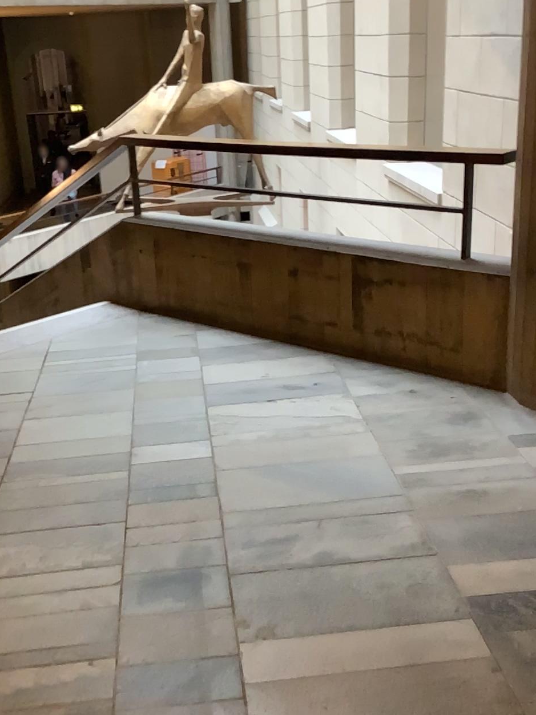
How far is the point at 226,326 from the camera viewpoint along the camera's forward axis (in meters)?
4.69

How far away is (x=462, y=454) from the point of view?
3.17 meters

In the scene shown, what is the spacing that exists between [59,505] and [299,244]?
185 cm

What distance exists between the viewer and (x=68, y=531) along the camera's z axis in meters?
2.83

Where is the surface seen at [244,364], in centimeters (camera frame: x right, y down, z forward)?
(-11, 3, 417)

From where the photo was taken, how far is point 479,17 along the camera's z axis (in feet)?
11.0

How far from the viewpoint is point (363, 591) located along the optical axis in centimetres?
245

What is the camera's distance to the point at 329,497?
295 centimetres

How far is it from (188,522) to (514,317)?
1.54 m

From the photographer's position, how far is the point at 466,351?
380cm

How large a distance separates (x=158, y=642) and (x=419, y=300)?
6.83ft

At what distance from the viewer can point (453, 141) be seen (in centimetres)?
360

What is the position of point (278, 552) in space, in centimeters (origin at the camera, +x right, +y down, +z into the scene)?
(3, 57, 265)

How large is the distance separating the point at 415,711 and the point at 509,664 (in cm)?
28

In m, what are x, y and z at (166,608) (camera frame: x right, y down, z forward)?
(-0.27, 0.67, 2.42)

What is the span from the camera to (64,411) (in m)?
3.75
